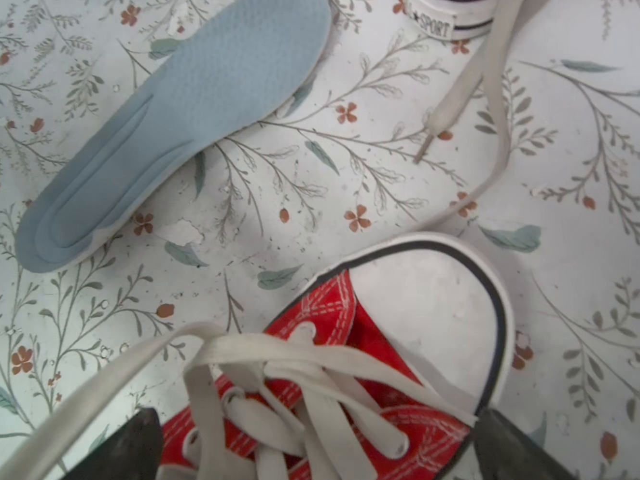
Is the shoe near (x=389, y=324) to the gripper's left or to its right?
The answer is right.
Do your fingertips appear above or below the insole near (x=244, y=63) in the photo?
The fingertips appear below the insole near (x=244, y=63) in the photo.
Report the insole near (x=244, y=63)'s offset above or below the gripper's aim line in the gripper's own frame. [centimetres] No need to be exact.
It's 9 centimetres up.
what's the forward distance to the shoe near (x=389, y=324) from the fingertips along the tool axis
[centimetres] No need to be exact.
Looks like 7 centimetres.
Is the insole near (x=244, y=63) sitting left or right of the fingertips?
Pretty sure it's left.
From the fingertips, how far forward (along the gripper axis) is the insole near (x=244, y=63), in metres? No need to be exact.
Approximately 0.18 metres.
